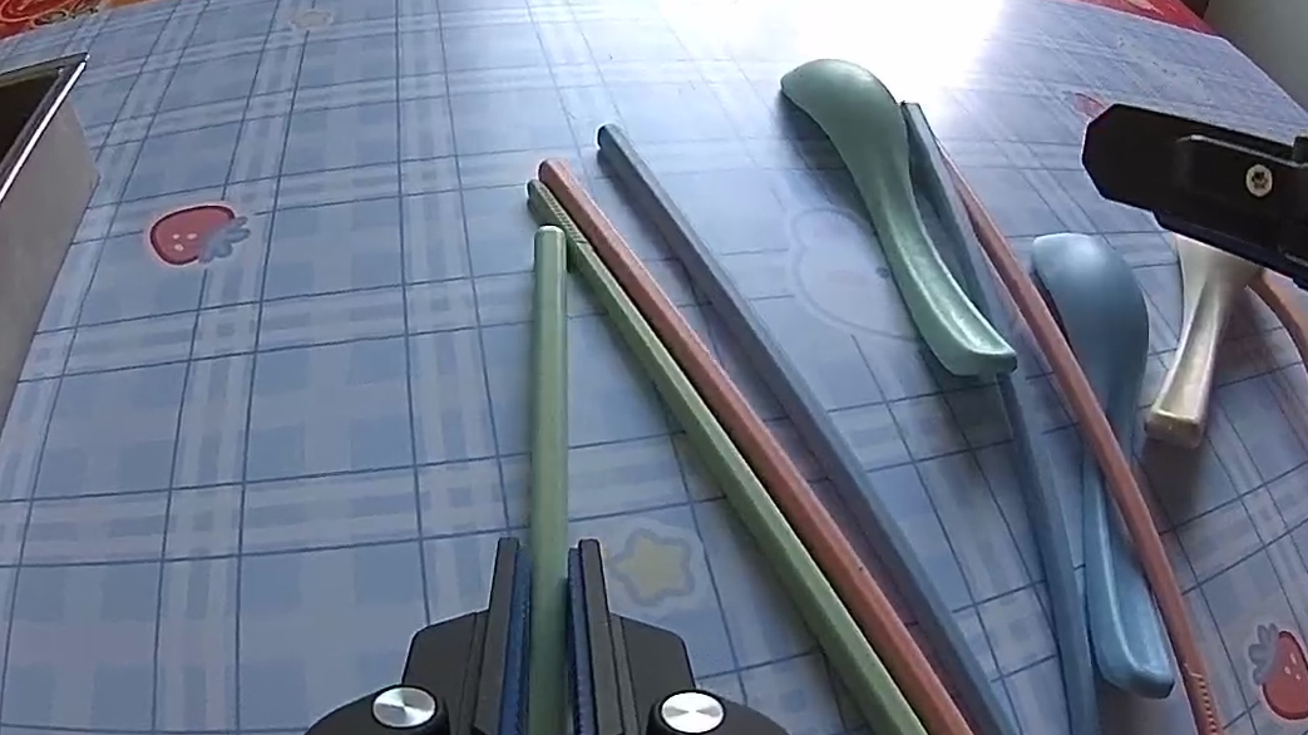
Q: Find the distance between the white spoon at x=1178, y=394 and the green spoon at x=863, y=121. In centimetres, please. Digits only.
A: 12.0
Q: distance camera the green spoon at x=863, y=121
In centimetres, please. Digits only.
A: 20.8
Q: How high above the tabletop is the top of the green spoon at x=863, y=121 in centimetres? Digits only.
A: 1.7
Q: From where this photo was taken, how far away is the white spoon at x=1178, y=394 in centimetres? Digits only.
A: 14.7
